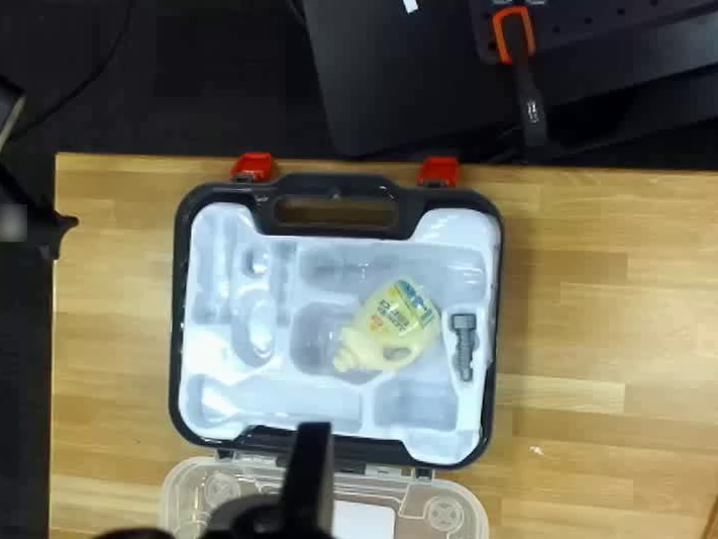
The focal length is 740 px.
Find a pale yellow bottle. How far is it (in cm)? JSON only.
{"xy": [392, 332], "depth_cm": 59.9}
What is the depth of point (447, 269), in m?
0.617
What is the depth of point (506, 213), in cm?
63.5
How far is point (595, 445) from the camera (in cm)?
64.1
